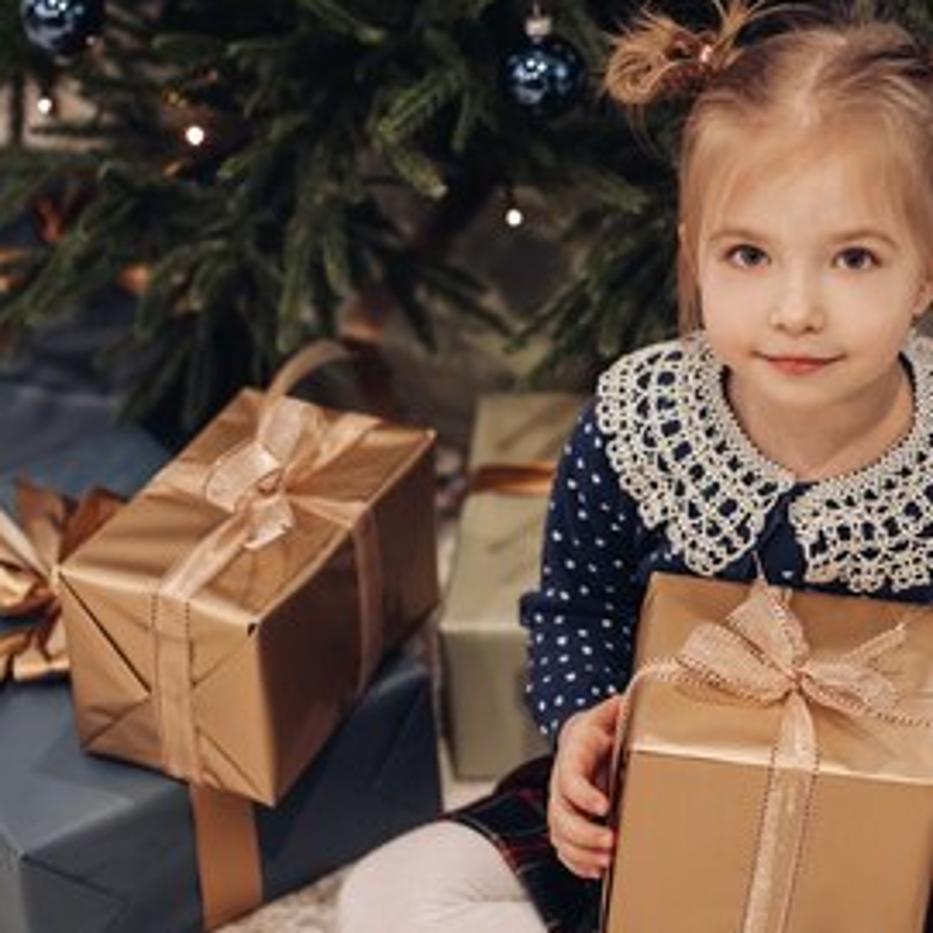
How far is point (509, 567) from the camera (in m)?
1.604
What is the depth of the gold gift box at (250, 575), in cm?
140.8
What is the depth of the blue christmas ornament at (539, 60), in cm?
152.0
